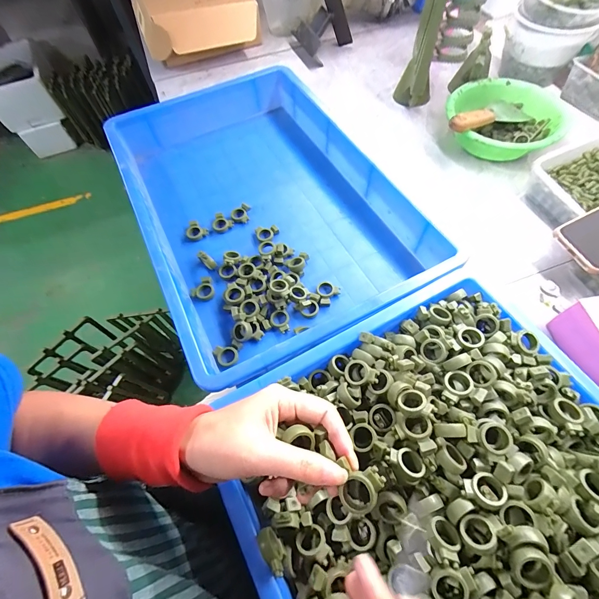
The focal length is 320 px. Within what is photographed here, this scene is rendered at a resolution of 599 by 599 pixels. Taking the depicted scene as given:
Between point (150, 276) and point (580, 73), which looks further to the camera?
point (150, 276)

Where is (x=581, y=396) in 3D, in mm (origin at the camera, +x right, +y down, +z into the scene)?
(282, 98, 322)

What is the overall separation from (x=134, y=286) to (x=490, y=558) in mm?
1536

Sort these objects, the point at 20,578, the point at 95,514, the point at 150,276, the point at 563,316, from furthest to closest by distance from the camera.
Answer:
the point at 150,276 > the point at 563,316 > the point at 95,514 > the point at 20,578

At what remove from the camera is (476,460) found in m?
0.29

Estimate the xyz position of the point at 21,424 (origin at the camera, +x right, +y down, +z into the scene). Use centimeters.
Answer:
(-24.7, 11.1, 28.6)

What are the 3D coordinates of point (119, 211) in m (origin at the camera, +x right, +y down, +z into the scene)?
(-0.888, -0.436, 1.590)

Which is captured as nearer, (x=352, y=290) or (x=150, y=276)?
(x=352, y=290)

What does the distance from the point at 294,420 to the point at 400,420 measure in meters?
0.11

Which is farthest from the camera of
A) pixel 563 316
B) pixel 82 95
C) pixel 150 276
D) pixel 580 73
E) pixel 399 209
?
pixel 82 95

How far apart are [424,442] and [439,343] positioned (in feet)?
0.35

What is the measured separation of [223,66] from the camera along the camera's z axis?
81.5cm

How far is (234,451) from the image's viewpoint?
22.7 cm

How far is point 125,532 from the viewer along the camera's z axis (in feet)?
0.84

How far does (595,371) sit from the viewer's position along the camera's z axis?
369 millimetres

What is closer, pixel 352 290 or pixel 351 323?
pixel 351 323

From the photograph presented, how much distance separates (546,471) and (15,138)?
2.88m

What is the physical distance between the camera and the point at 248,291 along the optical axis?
0.47 metres

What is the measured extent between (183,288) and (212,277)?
0.05 m

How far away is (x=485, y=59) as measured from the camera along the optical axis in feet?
2.04

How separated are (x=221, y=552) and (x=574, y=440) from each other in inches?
15.68

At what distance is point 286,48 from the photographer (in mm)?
828

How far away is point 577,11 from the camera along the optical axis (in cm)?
57.2
